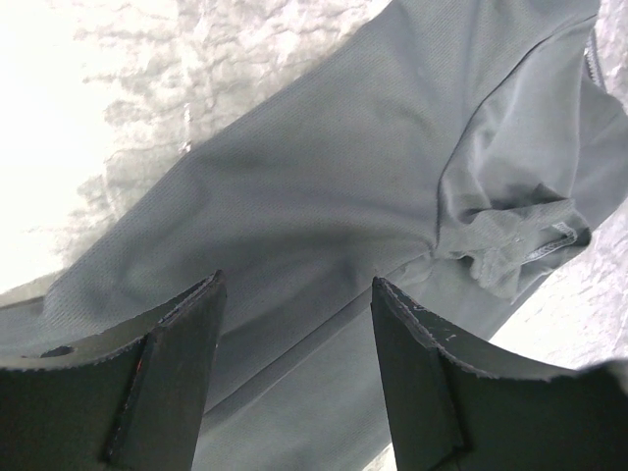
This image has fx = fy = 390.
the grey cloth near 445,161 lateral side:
Right
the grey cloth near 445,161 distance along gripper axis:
8 cm
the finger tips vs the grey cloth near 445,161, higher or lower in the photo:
Lower
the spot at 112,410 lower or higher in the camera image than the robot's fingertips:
Lower
